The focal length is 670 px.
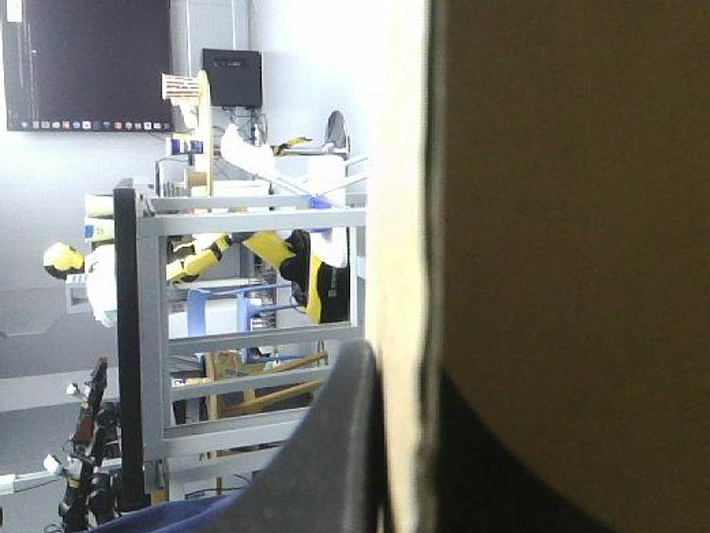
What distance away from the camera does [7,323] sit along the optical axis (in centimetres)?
615.7

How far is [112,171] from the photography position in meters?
5.981

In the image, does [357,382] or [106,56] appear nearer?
[357,382]

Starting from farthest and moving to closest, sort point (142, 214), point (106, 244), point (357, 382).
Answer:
point (106, 244) > point (142, 214) > point (357, 382)

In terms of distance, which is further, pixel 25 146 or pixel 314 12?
pixel 25 146

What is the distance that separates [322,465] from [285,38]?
5.261 meters

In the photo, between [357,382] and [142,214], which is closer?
[357,382]

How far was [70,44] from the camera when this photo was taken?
224.38 inches

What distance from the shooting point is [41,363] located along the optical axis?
20.563 feet

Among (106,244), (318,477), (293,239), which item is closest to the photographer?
(318,477)

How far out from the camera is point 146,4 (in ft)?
18.790

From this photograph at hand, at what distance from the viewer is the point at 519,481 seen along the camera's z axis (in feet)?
0.246

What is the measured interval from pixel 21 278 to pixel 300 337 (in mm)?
4240

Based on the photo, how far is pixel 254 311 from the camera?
4.681m

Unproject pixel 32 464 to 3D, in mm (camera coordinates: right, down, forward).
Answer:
(-2294, 1397, 5072)

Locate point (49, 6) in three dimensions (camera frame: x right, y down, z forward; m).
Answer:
(-2.546, -2.181, 5.621)

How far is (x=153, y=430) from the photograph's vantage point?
70.98 inches

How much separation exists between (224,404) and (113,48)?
3.501 metres

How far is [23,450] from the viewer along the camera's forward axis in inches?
209.57

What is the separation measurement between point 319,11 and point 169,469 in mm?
3189

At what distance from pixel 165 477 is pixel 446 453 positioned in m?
1.954

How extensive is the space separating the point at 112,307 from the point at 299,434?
2358mm

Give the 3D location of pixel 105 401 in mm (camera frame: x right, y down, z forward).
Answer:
(-922, 496, 2605)
